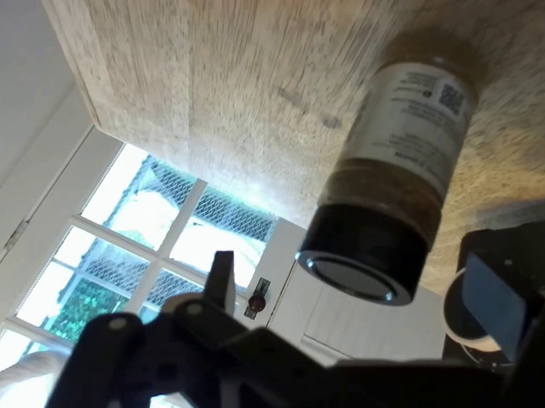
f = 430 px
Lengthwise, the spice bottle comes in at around 11.0 cm.
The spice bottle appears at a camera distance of 15.4 cm.
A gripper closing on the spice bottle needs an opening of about 4.1 cm.
